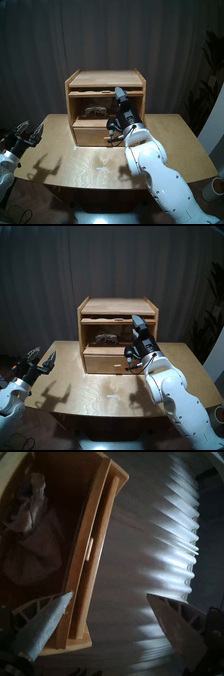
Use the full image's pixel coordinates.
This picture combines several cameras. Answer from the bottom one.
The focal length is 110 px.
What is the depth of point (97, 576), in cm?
104.6
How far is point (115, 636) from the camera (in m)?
1.13
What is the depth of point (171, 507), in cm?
138.0
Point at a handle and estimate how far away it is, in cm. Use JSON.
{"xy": [90, 548], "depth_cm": 19.1}
